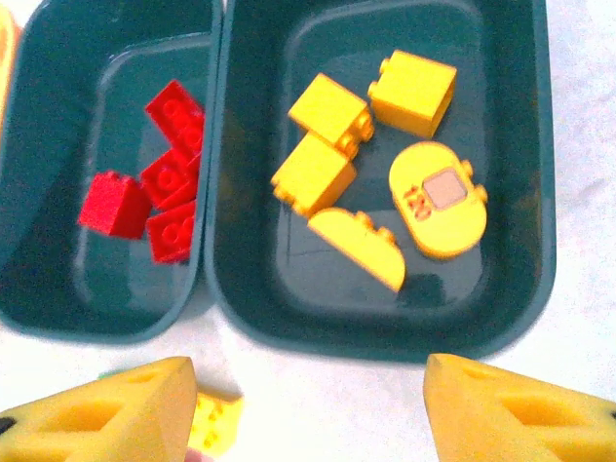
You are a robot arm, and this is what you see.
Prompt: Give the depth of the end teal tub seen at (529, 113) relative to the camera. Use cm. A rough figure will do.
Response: 18

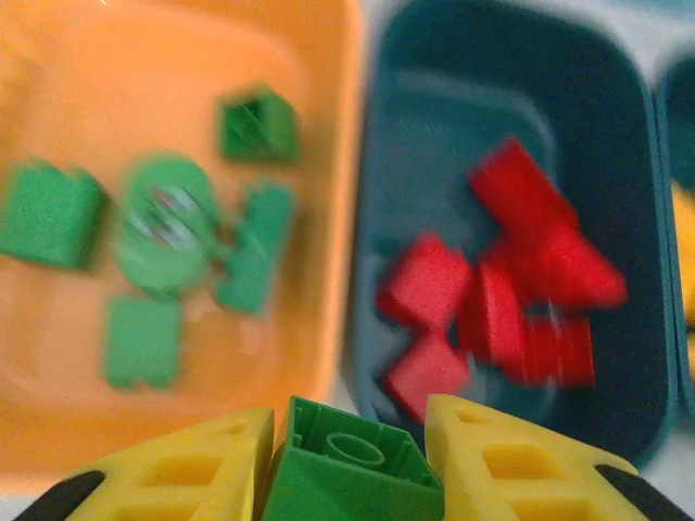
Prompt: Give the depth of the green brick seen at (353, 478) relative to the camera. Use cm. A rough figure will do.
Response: 6

